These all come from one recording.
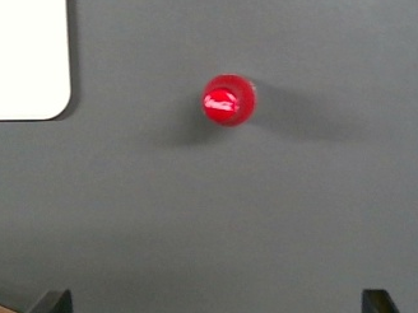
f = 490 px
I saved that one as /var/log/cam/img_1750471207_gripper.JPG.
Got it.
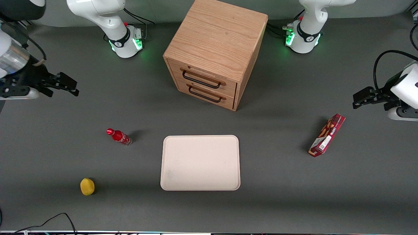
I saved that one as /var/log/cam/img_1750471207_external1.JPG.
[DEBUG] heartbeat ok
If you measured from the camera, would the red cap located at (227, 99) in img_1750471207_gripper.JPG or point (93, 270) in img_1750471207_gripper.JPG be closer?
red cap located at (227, 99) in img_1750471207_gripper.JPG
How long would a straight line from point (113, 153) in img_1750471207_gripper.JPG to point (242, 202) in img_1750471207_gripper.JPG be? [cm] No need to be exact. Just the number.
17
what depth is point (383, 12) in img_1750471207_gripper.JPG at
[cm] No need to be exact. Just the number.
55
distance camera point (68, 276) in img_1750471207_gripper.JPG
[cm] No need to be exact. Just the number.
63
